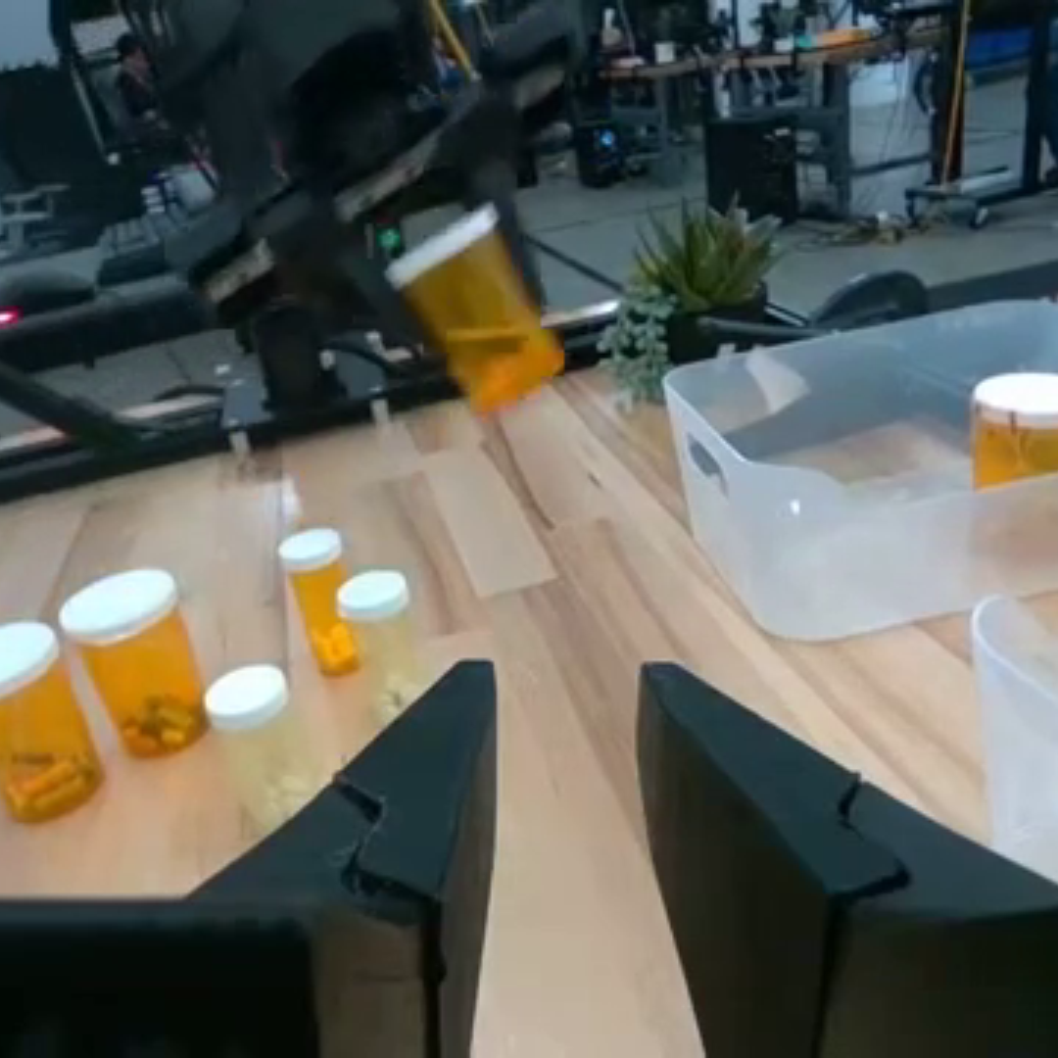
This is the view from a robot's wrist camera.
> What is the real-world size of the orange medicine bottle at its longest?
6.6cm.
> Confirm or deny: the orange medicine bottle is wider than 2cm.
Yes.
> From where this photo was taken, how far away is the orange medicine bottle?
34.5cm.
